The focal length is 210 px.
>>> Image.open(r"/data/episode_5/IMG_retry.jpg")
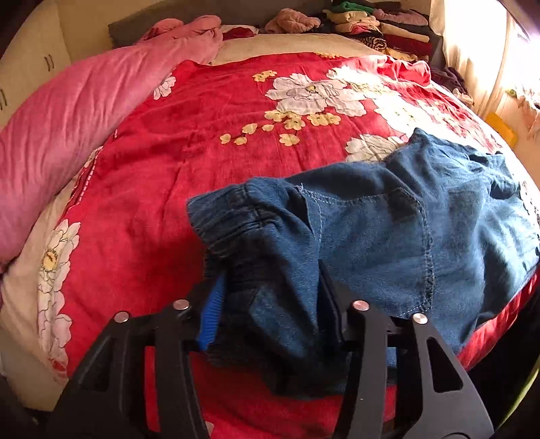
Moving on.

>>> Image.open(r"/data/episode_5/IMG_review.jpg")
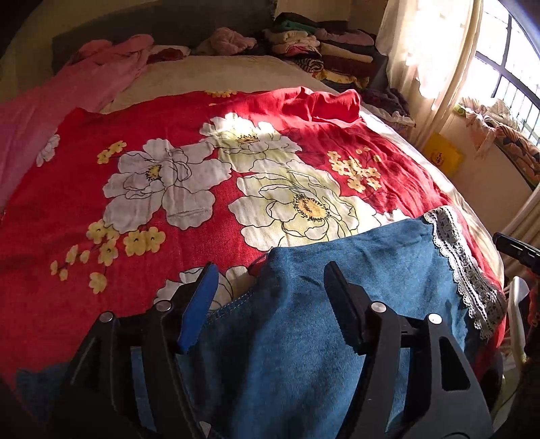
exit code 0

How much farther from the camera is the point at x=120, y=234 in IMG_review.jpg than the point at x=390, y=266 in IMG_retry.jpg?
4.7 centimetres
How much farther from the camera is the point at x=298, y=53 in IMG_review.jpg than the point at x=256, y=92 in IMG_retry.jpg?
90.5 centimetres
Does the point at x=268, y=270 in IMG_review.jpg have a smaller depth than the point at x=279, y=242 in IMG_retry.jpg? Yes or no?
No
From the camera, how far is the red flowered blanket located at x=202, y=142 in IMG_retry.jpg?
23.9 centimetres
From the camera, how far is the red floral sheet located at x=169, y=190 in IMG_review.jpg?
21.0 centimetres
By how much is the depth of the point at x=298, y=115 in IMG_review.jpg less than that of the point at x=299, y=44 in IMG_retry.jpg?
35.9 centimetres
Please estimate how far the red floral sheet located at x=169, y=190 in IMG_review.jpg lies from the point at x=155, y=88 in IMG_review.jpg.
60.5 centimetres
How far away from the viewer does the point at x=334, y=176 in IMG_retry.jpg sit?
14.8 centimetres
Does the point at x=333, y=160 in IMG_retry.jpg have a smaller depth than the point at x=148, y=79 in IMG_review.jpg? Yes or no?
Yes
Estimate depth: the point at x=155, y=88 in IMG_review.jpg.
54.6 centimetres
